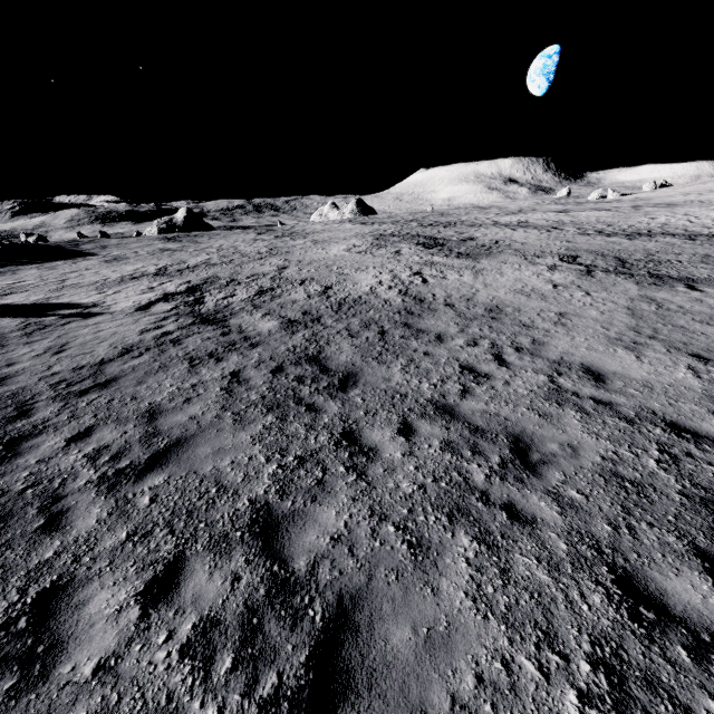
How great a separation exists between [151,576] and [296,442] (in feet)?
8.97

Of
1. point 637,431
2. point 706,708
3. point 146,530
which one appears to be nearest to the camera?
point 706,708

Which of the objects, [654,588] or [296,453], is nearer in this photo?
[654,588]

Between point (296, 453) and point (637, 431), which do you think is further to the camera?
point (637, 431)

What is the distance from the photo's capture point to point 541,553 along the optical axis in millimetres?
3975

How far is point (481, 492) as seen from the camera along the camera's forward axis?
193 inches

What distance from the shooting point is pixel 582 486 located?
5.00m

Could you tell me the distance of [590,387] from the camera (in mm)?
7793

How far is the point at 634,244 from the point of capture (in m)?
26.0

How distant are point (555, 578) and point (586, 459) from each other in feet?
8.40

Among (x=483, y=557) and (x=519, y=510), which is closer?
(x=483, y=557)

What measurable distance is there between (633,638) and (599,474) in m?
2.51

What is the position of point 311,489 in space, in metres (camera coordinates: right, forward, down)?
(-0.63, 5.00, 1.85)

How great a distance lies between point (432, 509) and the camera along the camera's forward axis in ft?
15.1

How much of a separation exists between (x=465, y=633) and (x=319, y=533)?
1.81 m

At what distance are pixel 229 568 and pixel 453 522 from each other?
264 cm

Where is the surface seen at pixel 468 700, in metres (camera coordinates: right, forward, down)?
(0.85, 2.74, 2.64)

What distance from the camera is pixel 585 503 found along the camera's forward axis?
4699mm

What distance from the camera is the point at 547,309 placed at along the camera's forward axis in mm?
13195

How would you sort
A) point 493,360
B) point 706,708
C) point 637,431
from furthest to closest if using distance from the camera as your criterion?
point 493,360 > point 637,431 > point 706,708

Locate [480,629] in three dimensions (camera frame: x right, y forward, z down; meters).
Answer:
(1.11, 3.22, 2.46)

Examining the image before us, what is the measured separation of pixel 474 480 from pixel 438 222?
61162mm

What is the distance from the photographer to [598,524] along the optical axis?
14.3ft
